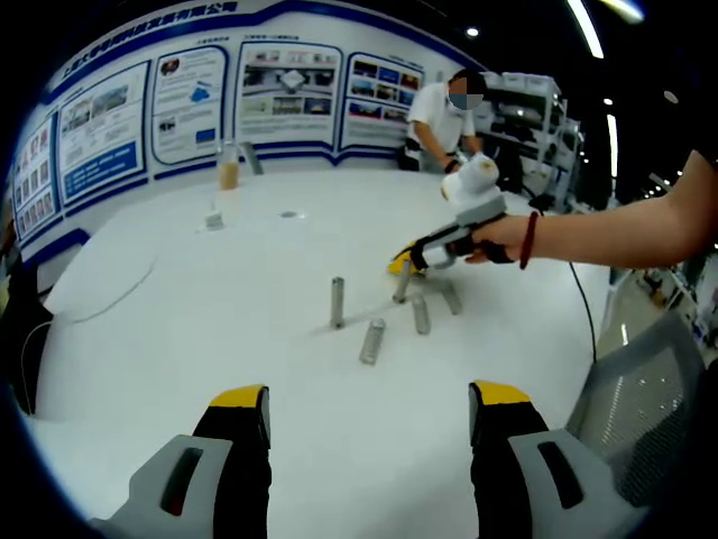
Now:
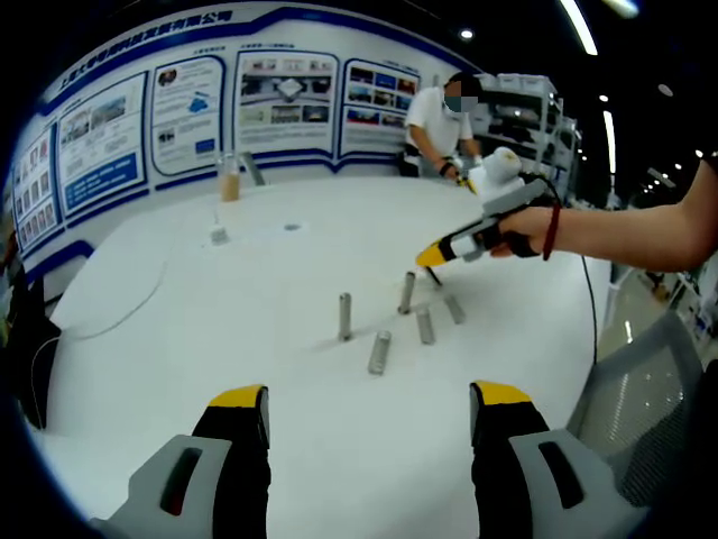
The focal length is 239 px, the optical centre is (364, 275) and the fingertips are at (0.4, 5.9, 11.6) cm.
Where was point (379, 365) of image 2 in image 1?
[372, 355]
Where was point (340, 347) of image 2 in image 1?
[332, 335]
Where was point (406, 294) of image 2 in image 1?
[402, 282]
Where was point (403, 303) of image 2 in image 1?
[398, 291]
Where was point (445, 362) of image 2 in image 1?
[441, 353]
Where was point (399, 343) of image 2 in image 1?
[394, 332]
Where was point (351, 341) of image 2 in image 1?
[343, 329]
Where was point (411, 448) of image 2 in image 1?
[405, 443]
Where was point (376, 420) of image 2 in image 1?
[368, 412]
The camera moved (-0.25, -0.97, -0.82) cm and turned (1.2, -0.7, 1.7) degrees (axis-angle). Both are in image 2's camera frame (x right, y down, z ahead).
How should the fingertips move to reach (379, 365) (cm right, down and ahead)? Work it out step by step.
Same point in image 1: (372, 355)
Lens distortion: small
Corrected for the turn = (372, 355) rotated by (-1.2, 0.7, -1.7) degrees = (377, 360)
Disparity in y = 360 - 365 = -5 px, too small to triangulate
Depth ≈ 22.7 cm
Right of the camera ≈ 1.5 cm
Down from the camera ≈ 9.1 cm
Offset = (right, down, depth) - fingertips = (1.5, 9.1, 22.7) - (0.4, 5.9, 11.6) = (1.1, 3.2, 11.1) cm
Between the fingers? no
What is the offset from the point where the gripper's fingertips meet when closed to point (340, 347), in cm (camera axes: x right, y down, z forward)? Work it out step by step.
Same point in image 1: (332, 335)
Lens distortion: small
Corrected for the turn = (332, 335) rotated by (-1.2, 0.7, -1.7) degrees = (337, 341)
Disparity in y = 341 - 347 = -6 px, too small to triangulate
Depth ≈ 25.0 cm
Right of the camera ≈ -2.7 cm
Down from the camera ≈ 7.9 cm
Offset = (right, down, depth) - fingertips = (-2.7, 7.9, 25.0) - (0.4, 5.9, 11.6) = (-3.1, 2.0, 13.4) cm
Between the fingers? no
